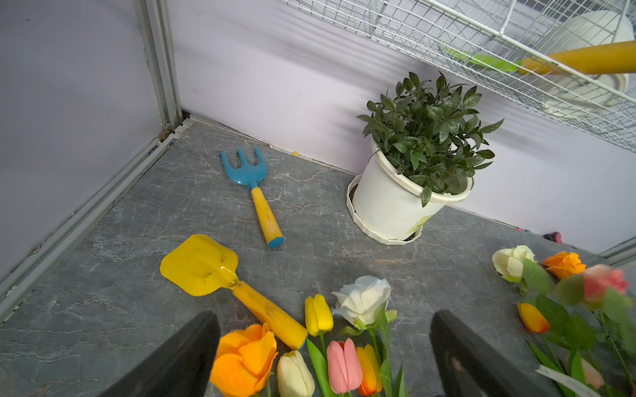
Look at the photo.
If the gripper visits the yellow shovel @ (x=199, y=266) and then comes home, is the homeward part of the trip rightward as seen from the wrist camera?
Yes.

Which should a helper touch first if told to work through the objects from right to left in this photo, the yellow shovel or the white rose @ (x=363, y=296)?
The white rose.

